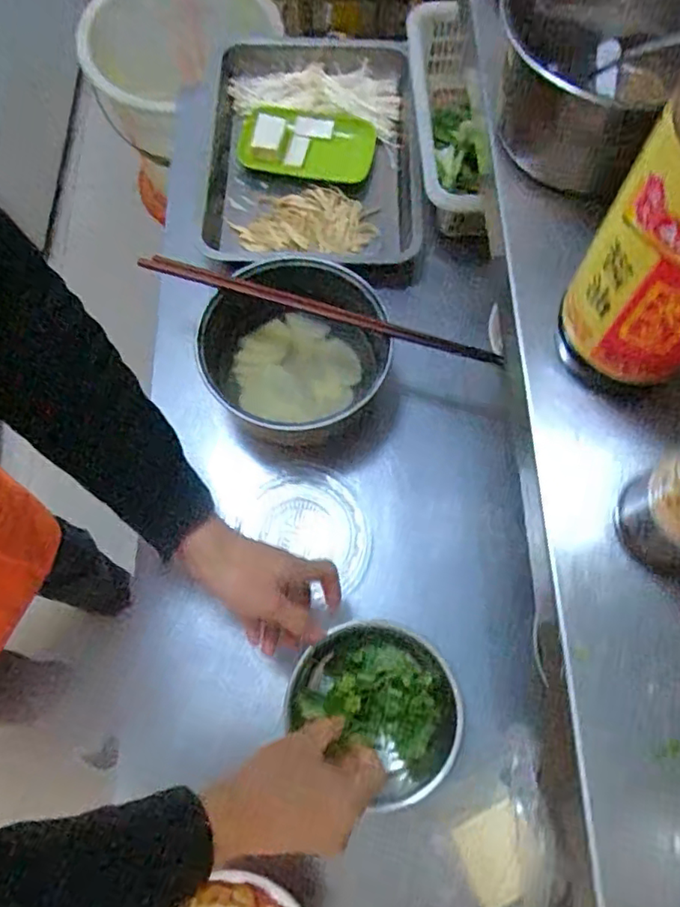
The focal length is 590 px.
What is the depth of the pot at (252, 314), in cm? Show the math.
Opposite edges: (195, 349), (392, 349)
True size ≈ 22.6 cm
Apparent size = 392 − 195 = 197 px
Depth = focal length × true size ÷ apparent size = 590 × 22.6 ÷ 197 = 67.7 cm
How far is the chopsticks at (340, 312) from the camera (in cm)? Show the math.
Opposite edges: (140, 257), (503, 361)
True size ≈ 40.7 cm
Apparent size = √((503 − 140)² + (361 − 257)²) = 378 px
Depth = focal length × true size ÷ apparent size = 590 × 40.7 ÷ 378 = 63.5 cm
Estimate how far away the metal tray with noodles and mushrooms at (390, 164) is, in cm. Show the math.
Opposite edges: (344, 41), (344, 264)
True size ≈ 31.2 cm
Apparent size = 264 − 41 = 223 px
Depth = focal length × true size ÷ apparent size = 590 × 31.2 ÷ 223 = 82.5 cm
